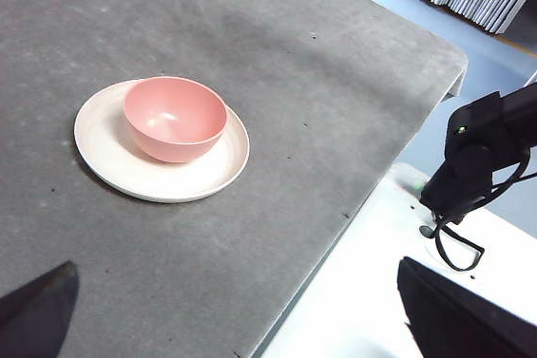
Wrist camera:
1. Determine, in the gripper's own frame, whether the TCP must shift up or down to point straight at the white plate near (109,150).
down
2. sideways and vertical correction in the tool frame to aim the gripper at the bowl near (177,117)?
left by 8.1 cm, down by 6.0 cm
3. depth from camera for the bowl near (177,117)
54.8 cm
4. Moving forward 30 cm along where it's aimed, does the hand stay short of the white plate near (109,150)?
yep
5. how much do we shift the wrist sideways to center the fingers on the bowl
left by 8.1 cm
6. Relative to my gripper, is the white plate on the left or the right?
left
